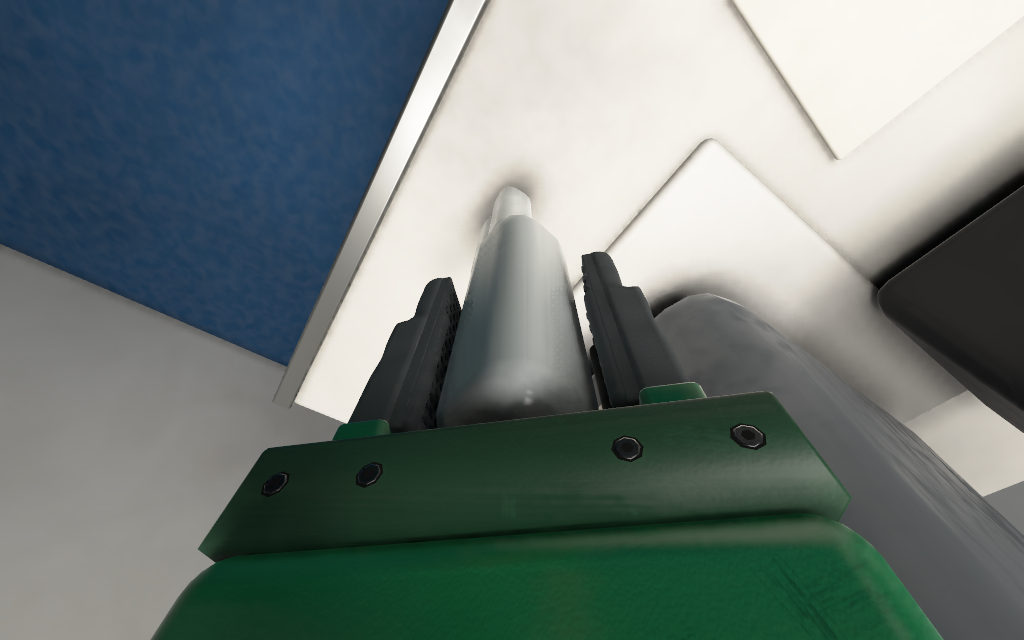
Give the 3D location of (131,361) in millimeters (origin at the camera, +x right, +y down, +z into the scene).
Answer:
(-1397, 152, 1384)

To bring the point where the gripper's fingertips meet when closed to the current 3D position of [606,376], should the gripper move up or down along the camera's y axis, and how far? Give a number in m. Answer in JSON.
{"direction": "down", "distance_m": 0.023}

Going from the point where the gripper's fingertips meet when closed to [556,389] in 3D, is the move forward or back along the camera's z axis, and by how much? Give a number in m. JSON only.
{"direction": "back", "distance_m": 0.071}

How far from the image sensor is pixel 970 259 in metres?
0.379

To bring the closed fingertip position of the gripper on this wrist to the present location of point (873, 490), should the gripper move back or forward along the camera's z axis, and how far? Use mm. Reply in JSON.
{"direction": "forward", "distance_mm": 71}

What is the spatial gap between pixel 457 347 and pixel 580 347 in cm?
3.5

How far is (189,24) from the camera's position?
1.025 metres

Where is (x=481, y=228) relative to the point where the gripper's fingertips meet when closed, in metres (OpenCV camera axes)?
(-0.039, -0.097, 0.286)

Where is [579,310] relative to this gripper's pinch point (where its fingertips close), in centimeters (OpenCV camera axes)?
(8.3, -0.2, 32.9)

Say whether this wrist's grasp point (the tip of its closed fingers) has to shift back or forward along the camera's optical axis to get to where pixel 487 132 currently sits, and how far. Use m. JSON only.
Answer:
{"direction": "forward", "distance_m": 0.229}

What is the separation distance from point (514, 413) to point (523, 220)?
0.099m

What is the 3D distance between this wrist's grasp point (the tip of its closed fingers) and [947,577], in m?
0.254

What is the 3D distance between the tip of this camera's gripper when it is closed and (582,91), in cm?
30.1

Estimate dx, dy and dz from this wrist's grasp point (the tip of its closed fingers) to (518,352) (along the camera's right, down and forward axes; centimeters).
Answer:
(-0.2, 1.7, -6.8)

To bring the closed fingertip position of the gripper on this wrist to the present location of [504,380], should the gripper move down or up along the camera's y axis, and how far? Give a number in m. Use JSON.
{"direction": "down", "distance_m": 0.023}

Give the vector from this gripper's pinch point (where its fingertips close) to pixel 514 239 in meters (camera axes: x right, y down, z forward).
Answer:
(-0.003, -0.020, -0.013)

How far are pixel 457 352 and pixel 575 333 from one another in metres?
0.034

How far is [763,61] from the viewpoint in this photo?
344 millimetres

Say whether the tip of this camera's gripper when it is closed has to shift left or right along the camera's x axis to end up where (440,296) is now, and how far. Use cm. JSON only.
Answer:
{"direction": "left", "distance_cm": 2.9}

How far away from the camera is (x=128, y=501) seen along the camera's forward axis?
1.125 metres
